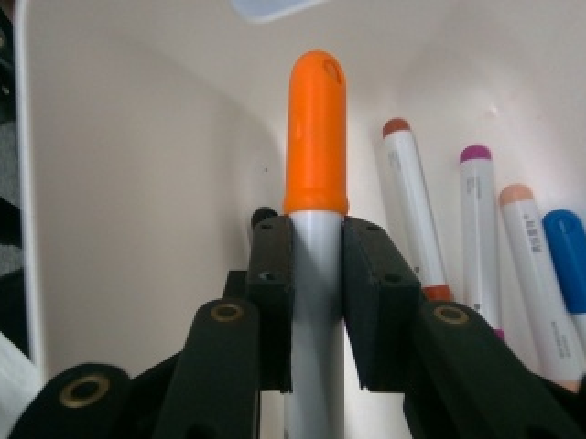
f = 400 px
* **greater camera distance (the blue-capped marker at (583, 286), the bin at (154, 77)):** blue-capped marker
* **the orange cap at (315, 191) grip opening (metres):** 0.016
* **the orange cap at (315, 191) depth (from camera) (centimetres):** 10.1
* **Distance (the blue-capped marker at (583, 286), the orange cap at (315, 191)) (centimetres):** 14.5
